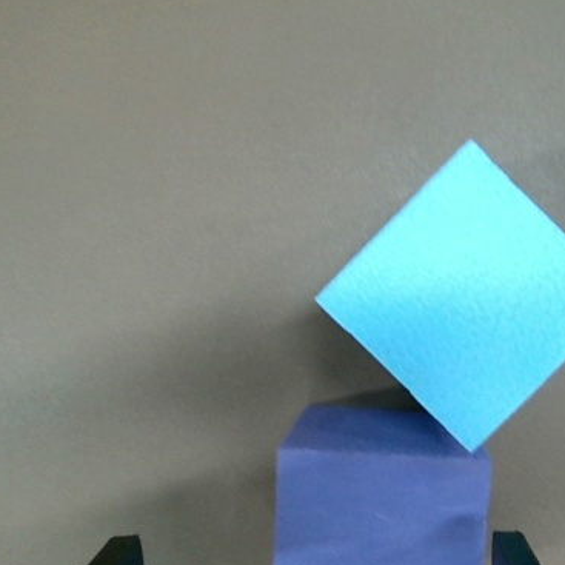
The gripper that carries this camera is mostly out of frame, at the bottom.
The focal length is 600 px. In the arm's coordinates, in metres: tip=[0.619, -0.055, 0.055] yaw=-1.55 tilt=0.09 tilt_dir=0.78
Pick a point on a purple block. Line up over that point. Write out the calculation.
Purple block: pixel (382, 496)
Going straight down, the gripper lands at: (319, 540)
Error right in the picture ~ 0.017 m
Error up in the picture ~ 0.013 m
Picture right, in the arm's axes = (cos(yaw), sin(yaw)) = (cos(-1.55), sin(-1.55)) = (0.021, -1.000)
Picture up, in the arm's axes = (-sin(yaw), cos(yaw)) = (1.000, 0.021)
Move = error right * picture right + error up * picture up = 0.017 * (0.021, -1.000) + 0.013 * (1.000, 0.021) = (0.013, -0.017) m
Target = tip + move = (0.619, -0.055) + (0.013, -0.017) = (0.632, -0.072) m
Distance to move = sqrt(0.013**2 + (-0.017)**2) = 0.021 m
Lined up before the move (within 0.02 m)? 0.021 >= 0.02, so no
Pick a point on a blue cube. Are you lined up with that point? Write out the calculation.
Blue cube: pixel (471, 296)
Going straight down, the gripper lands at: (319, 540)
Error right in the picture ~ 0.041 m
Error up in the picture ~ 0.067 m
Picture right, in the arm's axes = (cos(yaw), sin(yaw)) = (cos(-1.55), sin(-1.55)) = (0.021, -1.000)
Picture up, in the arm's axes = (-sin(yaw), cos(yaw)) = (1.000, 0.021)
Move = error right * picture right + error up * picture up = 0.041 * (0.021, -1.000) + 0.067 * (1.000, 0.021) = (0.068, -0.040) m
Target = tip + move = (0.619, -0.055) + (0.068, -0.040) = (0.687, -0.095) m
Distance to move = sqrt(0.068**2 + (-0.040)**2) = 0.079 m
Lined up (within 0.02 m)? 0.079 >= 0.02, so no
